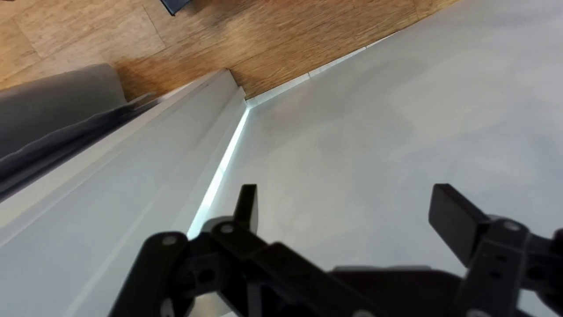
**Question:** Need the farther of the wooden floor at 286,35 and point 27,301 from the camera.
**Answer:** The wooden floor at 286,35

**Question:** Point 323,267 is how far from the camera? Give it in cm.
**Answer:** About 28.0 cm

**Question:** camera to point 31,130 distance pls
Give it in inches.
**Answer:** About 25.9 in

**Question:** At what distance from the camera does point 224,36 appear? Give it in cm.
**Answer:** About 106.4 cm

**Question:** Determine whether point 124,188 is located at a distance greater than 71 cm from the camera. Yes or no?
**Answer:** No

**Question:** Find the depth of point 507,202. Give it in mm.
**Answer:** About 244 mm

